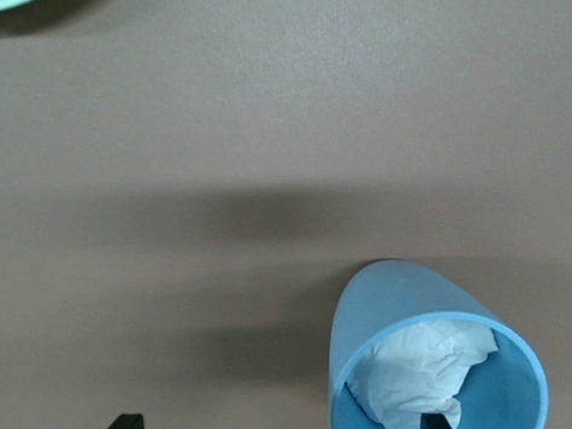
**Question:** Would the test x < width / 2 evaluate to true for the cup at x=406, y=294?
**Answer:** no

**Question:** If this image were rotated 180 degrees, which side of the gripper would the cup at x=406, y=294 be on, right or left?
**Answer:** left

